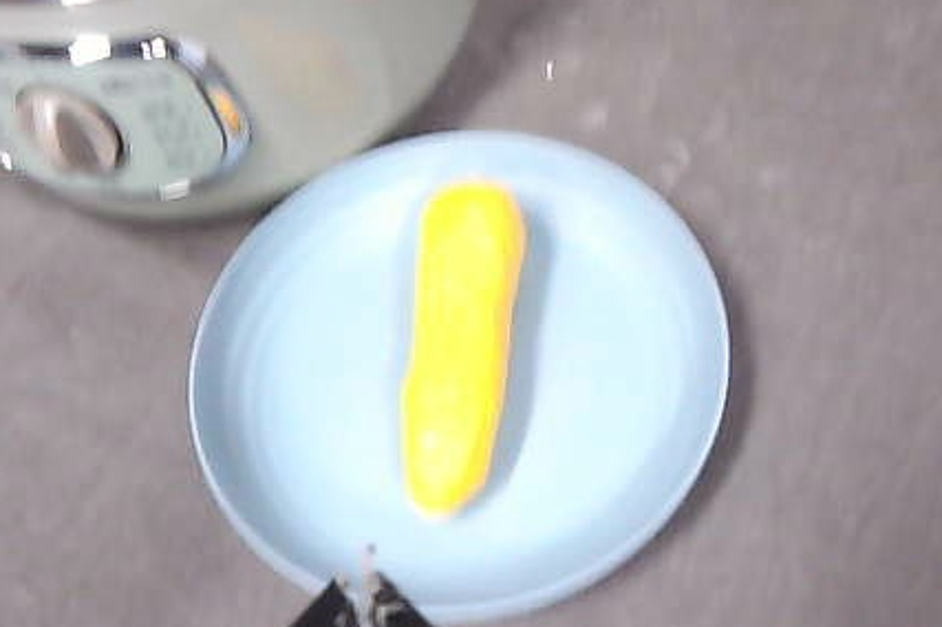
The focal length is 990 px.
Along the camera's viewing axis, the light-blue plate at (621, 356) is 0.38 meters out.
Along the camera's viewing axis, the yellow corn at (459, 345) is 0.36 meters out.
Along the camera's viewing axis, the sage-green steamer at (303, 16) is 0.36 meters out.
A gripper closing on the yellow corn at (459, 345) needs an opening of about 0.04 meters.
